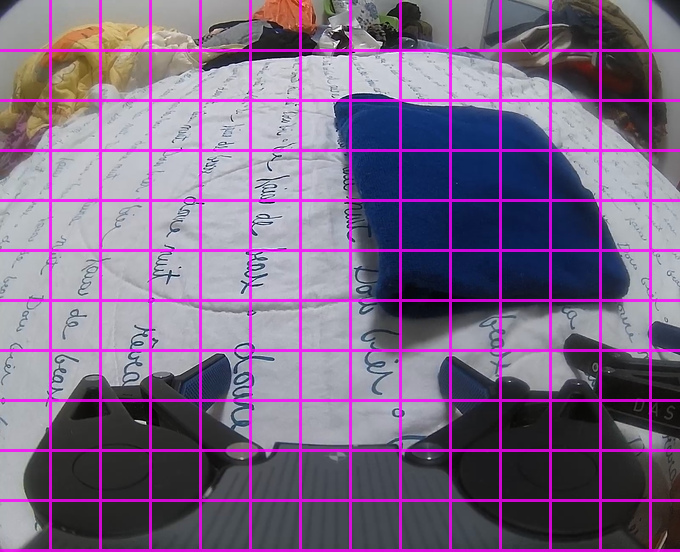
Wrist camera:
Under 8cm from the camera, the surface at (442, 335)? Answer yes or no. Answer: No
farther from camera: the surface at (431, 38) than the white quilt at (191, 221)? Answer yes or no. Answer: Yes
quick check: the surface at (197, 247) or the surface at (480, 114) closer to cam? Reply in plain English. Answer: The surface at (197, 247) sits closer.
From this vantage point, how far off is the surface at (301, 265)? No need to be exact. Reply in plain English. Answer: Looks like 19cm.
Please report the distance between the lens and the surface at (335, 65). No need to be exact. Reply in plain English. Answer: Looks like 53cm.
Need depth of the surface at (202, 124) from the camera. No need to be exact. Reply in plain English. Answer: Its depth is about 34cm.
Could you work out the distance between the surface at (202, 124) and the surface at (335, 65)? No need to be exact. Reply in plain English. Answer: About 35cm, straight-line.
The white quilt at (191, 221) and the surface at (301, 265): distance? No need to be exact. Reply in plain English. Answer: 10cm or so.
